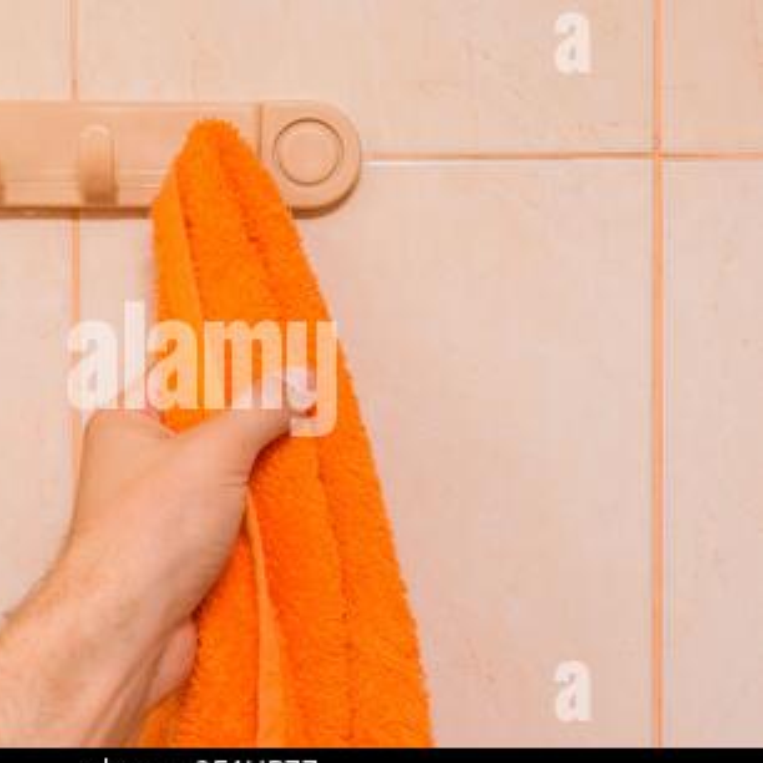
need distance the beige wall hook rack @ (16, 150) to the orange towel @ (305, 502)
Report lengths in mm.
214 mm
